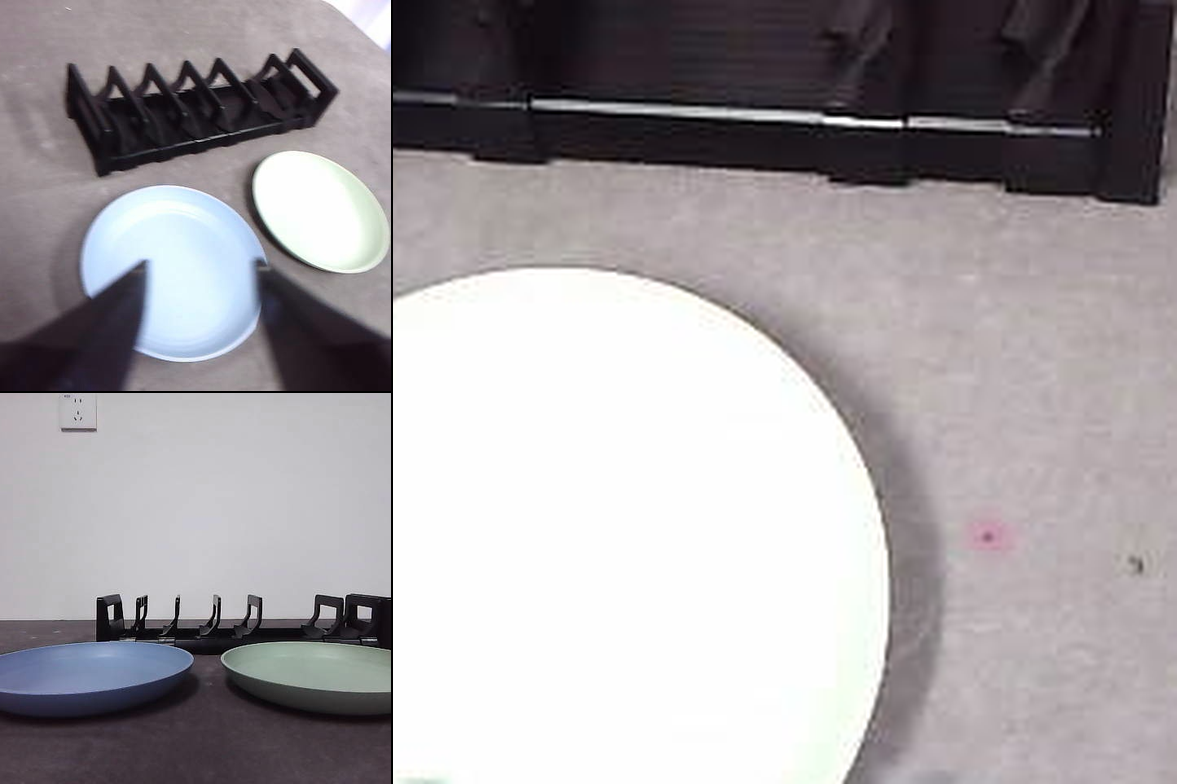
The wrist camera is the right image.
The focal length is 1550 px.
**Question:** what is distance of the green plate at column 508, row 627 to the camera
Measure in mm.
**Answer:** That's 402 mm.

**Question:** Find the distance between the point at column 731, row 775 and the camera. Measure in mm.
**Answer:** Close to 374 mm.

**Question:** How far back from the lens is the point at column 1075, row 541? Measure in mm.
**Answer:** Looks like 391 mm.

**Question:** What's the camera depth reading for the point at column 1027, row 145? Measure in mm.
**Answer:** Looks like 430 mm.

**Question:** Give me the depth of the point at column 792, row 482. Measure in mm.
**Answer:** Maybe 407 mm.

